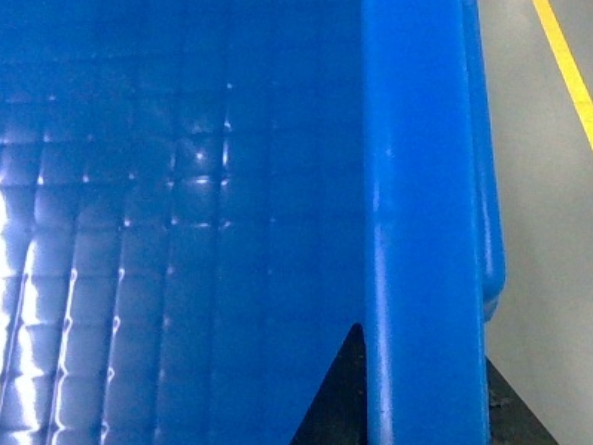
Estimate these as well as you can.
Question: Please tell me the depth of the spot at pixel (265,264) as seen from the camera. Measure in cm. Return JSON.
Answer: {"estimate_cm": 24.8}

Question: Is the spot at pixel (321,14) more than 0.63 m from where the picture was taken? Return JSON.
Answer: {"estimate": false}

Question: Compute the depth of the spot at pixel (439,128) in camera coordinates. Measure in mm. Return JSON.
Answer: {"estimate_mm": 82}

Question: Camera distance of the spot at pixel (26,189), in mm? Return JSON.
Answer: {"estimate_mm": 282}

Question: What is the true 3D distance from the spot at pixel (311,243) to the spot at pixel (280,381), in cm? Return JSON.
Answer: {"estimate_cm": 5.6}

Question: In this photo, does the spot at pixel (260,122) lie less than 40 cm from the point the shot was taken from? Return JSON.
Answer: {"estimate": true}

